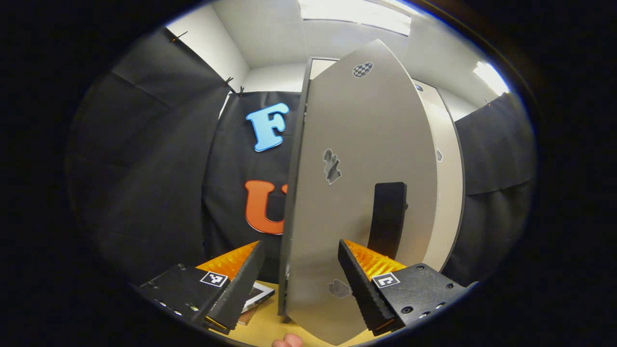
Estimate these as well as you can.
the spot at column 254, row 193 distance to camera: 0.71 meters
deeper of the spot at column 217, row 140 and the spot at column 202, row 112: the spot at column 217, row 140
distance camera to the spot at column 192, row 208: 0.59 meters
